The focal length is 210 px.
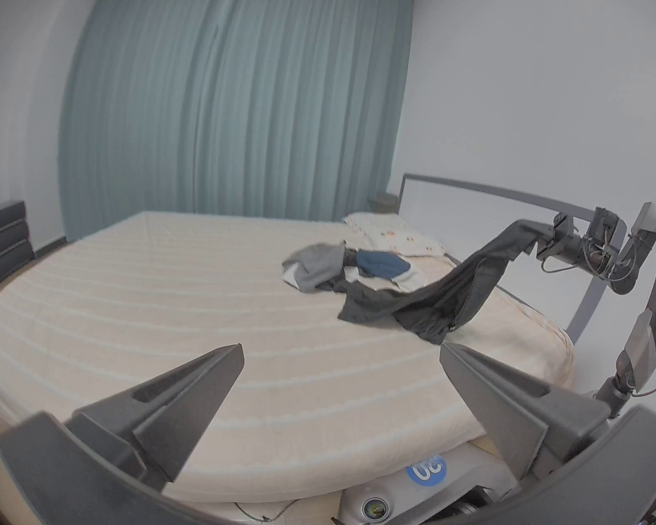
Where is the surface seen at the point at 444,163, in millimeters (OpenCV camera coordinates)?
(730, -614, 1146)

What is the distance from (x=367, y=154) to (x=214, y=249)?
4.969 ft

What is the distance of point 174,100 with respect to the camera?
1196mm

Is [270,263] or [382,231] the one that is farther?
[382,231]

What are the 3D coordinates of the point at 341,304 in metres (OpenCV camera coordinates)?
(0.041, 0.128, 0.651)

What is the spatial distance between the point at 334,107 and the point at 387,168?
0.730 m

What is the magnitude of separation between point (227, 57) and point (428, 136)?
1.666m

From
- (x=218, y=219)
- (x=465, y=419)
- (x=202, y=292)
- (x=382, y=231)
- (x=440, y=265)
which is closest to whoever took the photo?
(x=465, y=419)

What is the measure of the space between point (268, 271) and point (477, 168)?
1130mm

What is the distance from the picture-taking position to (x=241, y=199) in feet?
5.423

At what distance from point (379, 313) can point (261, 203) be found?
4.782ft

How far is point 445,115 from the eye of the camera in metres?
1.086

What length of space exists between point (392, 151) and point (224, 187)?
149.8cm

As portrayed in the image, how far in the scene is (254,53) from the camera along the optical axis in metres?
1.173

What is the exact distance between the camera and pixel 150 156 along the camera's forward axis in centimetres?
132.9

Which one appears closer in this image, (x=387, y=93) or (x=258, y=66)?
(x=258, y=66)

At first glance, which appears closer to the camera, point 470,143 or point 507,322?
point 507,322

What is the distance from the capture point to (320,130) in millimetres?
1552

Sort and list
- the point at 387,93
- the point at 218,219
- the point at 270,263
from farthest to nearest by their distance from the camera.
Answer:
1. the point at 387,93
2. the point at 218,219
3. the point at 270,263

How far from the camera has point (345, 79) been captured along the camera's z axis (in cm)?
139.5

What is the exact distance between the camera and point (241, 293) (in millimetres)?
622

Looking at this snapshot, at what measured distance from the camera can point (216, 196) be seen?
160.2 cm

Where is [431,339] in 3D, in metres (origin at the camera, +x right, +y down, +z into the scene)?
(0.265, 0.203, 0.512)
